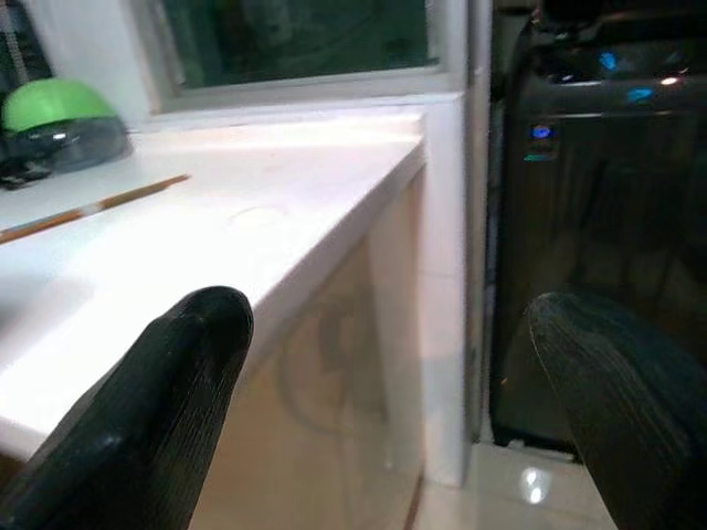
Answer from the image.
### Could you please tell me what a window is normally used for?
Letting in light and air

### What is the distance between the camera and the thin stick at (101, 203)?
roughly 0.549 m

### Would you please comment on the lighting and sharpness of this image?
The image is somewhat blurry, with the white countertop brightly lit and the right side quite dark.

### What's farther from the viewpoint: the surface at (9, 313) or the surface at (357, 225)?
the surface at (357, 225)

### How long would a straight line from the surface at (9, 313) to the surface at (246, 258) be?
roughly 0.186 m

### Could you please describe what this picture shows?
Two dark gripper fingers are in front of a white counter with a thin brown stick and a green-topped object on it, beside a window and a glossy black surface.

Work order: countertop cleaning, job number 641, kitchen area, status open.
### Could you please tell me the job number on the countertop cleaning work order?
Job number 641

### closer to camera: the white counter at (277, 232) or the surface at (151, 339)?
the surface at (151, 339)

